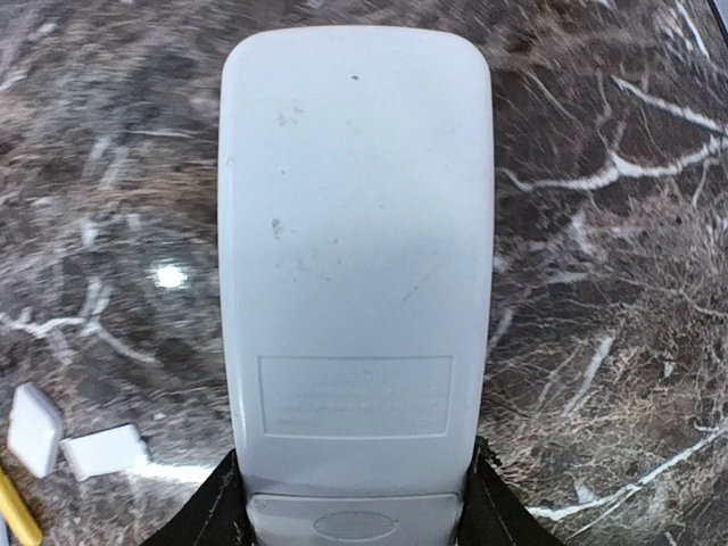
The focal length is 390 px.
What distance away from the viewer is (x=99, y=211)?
168 millimetres

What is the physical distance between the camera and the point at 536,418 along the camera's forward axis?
0.504 feet

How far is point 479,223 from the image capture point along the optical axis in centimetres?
7.0

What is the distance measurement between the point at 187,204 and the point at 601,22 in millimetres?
231

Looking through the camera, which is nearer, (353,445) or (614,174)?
(353,445)

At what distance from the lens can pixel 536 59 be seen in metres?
0.151

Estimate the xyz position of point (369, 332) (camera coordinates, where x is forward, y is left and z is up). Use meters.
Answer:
(0.073, -0.003, -0.011)

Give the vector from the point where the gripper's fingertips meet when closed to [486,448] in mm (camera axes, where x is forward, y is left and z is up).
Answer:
(62, -59, -26)

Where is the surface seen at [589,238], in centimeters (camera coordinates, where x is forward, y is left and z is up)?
(15.1, -10.5, 1.6)

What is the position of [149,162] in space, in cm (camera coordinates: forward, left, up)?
(16.6, 9.8, 5.4)

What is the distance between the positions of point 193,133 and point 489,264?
0.150m

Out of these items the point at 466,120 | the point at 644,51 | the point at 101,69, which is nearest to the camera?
the point at 466,120

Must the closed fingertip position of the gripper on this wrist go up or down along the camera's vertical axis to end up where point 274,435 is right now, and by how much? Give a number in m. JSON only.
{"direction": "up", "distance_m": 0.018}

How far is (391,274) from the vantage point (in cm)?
7.1

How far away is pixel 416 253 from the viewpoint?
0.232 ft

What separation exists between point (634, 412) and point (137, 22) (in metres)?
0.337

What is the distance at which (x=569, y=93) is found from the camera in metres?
0.150

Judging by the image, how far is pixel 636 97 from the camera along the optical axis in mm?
147

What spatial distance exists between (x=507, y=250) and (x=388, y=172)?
0.104m

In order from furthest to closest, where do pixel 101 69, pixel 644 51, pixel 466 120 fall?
1. pixel 101 69
2. pixel 644 51
3. pixel 466 120

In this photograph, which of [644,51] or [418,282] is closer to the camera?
[418,282]

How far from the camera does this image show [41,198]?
17.2 centimetres

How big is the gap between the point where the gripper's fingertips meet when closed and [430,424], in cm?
3.2

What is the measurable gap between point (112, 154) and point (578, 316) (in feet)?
0.779

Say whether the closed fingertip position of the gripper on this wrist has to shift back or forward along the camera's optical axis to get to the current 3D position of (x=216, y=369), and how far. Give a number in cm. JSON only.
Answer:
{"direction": "forward", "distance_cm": 7.0}

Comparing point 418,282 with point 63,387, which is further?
point 63,387
